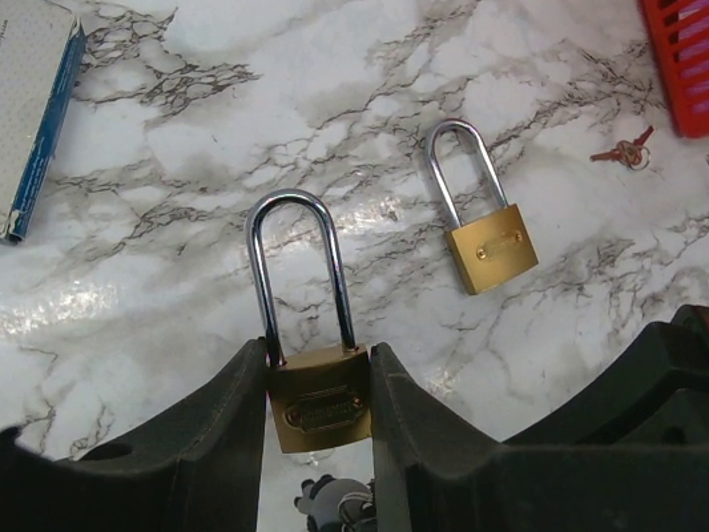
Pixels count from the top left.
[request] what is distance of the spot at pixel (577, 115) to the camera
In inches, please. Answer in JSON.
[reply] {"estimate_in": 15.9}
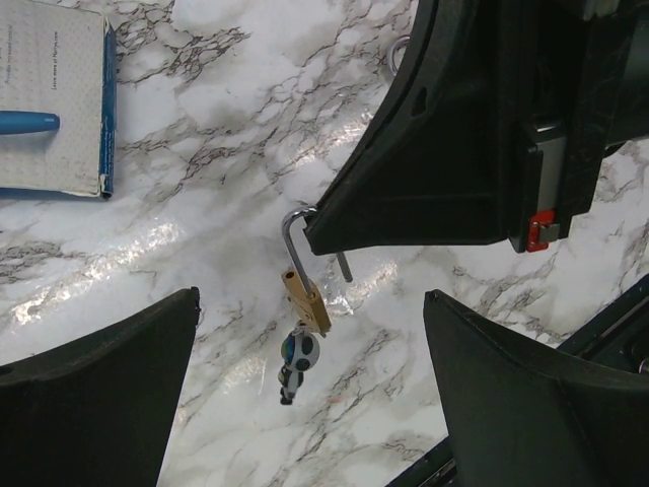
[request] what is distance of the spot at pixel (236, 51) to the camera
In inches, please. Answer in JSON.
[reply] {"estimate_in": 11.8}
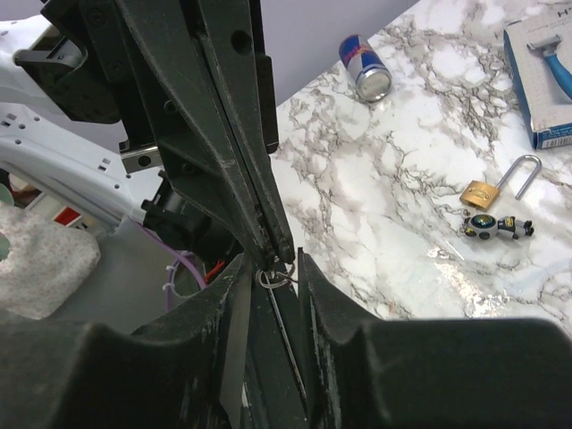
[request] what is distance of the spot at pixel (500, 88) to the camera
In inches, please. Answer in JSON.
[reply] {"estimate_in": 17.2}
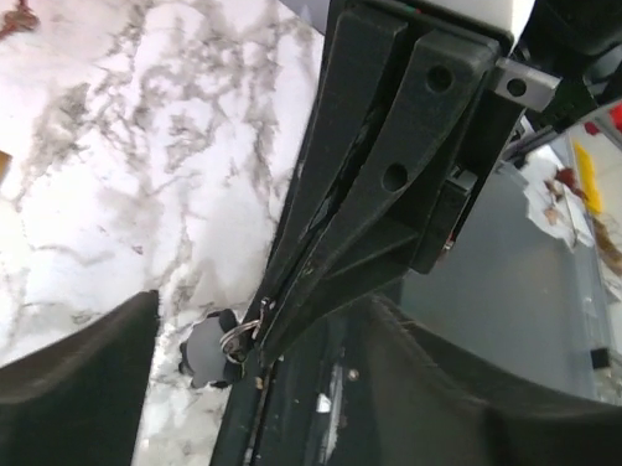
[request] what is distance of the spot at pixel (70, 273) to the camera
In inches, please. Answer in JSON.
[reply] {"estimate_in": 13.0}
